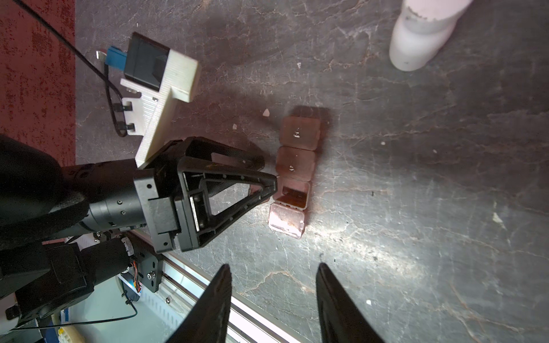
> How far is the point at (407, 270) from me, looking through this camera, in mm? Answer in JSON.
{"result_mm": 176}
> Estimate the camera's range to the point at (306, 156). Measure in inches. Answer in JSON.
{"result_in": 7.4}
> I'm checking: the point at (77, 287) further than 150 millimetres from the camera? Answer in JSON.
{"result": true}
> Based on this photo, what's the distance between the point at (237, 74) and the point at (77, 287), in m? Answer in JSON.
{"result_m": 0.359}
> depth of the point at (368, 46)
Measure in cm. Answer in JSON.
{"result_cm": 17.7}
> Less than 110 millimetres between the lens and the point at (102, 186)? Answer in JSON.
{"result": false}
